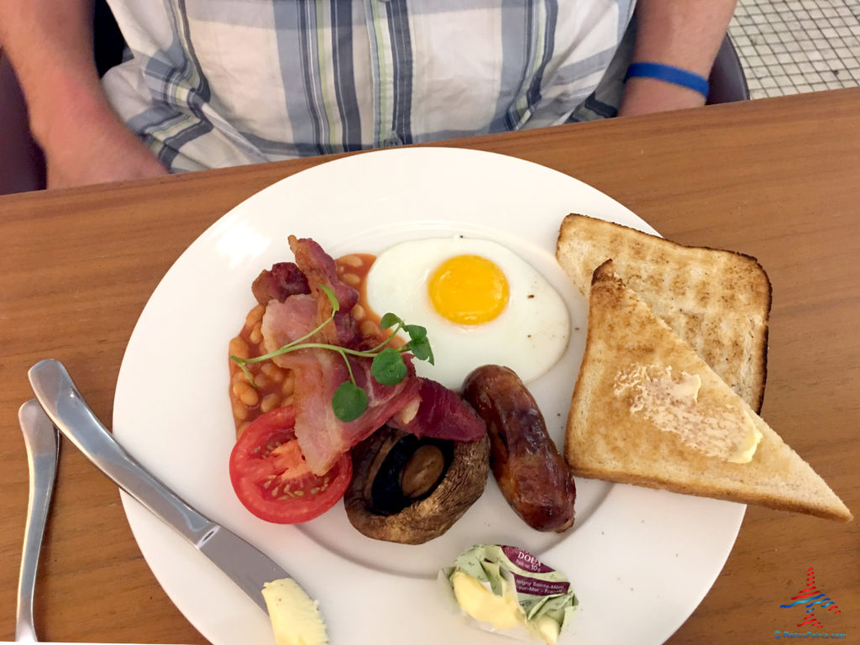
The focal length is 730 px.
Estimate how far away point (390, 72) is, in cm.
38.9
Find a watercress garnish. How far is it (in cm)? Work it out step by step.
Location: (380, 353)
Edges: (242, 369), (431, 353)
Apparent span = √((431 - 242)² + (369 - 353)²) = 190 px
Actual span ≈ 7.7 cm
Depth = focal length · actual span / apparent span = 730 · 7.7 / 190 = 29.6 cm
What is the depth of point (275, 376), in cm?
33.5
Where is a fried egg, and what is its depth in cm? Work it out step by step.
Location: (471, 307)
Edges: (371, 265), (566, 345)
Apparent span = √((566 - 371)² + (345 - 265)²) = 211 px
Actual span ≈ 10.4 cm
Depth = focal length · actual span / apparent span = 730 · 10.4 / 211 = 36.0 cm
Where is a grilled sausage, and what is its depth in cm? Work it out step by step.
Location: (521, 449)
Edges: (484, 366), (561, 532)
Apparent span = √((561 - 484)² + (532 - 366)²) = 183 px
Actual span ≈ 7.6 cm
Depth = focal length · actual span / apparent span = 730 · 7.6 / 183 = 30.3 cm
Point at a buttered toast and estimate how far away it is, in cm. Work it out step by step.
Location: (673, 416)
Edges: (585, 347), (849, 520)
Apparent span = √((849 - 585)² + (520 - 347)²) = 316 px
Actual span ≈ 13.7 cm
Depth = focal length · actual span / apparent span = 730 · 13.7 / 316 = 31.6 cm
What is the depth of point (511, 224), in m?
0.38
